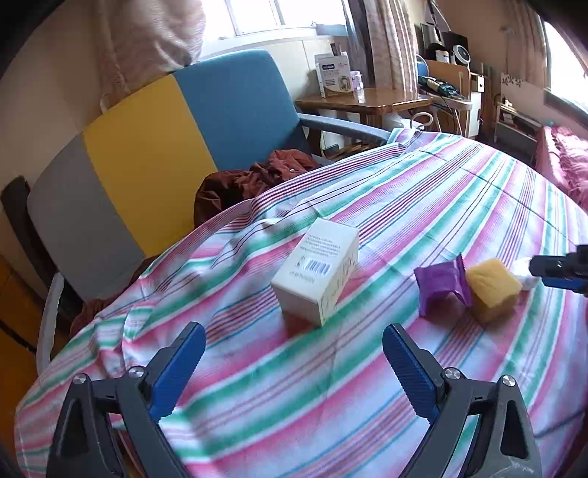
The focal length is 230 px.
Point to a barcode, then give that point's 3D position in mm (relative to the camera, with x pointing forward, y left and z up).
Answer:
(317,269), at (205, -21, -27)

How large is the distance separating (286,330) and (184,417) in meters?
0.148

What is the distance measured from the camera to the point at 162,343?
228mm

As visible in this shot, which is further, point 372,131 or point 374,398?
point 372,131

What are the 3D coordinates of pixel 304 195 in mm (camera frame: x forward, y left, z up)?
(354, -17, 69)

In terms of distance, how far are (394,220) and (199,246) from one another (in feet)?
0.937

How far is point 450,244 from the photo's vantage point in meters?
0.250

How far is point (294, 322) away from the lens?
22.2cm

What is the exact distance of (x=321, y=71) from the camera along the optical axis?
86.1 centimetres

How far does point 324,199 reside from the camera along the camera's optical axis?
347 millimetres

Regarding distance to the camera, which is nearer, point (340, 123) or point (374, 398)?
point (374, 398)

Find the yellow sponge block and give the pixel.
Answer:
(494, 294)

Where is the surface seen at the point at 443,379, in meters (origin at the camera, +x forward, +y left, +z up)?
(0.058, -0.055, -0.050)

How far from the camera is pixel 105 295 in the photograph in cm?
64.1

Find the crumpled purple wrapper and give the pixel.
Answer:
(442, 285)

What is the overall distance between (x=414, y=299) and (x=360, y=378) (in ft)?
0.333

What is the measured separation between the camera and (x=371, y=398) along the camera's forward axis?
150mm

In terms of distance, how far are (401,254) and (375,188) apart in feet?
0.491

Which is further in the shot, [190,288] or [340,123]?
[340,123]

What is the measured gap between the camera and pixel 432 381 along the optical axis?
0.059 meters
